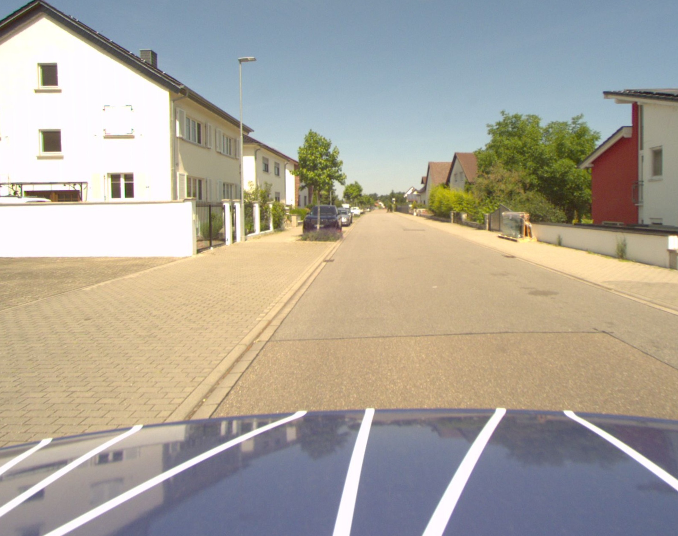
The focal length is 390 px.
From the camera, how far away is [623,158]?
15.8m

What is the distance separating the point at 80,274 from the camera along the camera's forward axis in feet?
34.3

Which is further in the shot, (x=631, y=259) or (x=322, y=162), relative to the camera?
(x=322, y=162)

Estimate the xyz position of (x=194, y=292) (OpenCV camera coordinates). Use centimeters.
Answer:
(-288, 45, 823)

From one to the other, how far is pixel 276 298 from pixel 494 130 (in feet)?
117

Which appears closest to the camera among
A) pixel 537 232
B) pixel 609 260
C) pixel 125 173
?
pixel 609 260

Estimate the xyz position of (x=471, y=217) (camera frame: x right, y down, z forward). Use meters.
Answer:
(9.68, -3.68, 27.18)

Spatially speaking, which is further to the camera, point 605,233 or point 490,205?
point 490,205

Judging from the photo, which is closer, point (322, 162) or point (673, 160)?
point (673, 160)

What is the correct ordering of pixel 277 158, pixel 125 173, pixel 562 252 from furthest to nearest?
pixel 277 158
pixel 125 173
pixel 562 252

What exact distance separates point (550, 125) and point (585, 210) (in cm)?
815

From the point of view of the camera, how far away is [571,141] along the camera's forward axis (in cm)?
3028

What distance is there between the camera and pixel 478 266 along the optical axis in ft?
34.3

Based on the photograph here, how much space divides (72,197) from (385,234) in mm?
16001

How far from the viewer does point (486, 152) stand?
107ft

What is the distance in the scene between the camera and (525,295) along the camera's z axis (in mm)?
7086

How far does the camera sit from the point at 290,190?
144ft

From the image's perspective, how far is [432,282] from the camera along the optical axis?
840 cm

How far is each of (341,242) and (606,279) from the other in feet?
39.3

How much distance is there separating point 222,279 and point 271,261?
10.1 ft

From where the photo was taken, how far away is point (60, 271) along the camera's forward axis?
10996 mm

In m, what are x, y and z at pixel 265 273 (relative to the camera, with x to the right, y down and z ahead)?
(-1.84, 0.10, 10.34)

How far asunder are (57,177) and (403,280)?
651 inches
